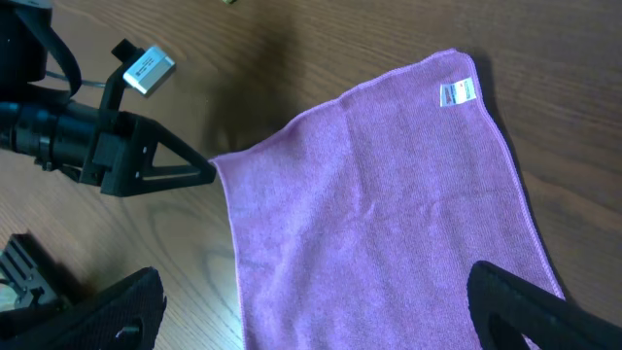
Q: To get the white tag at x=459, y=91 more centred, should the arm rotate the camera a bit left?
A: No.
Q: In photo terms, if a rope tied to the white tag at x=459, y=91 is pulled rightwards, does the white tag at x=459, y=91 move toward the centre or away from the centre?
A: Away from the centre.
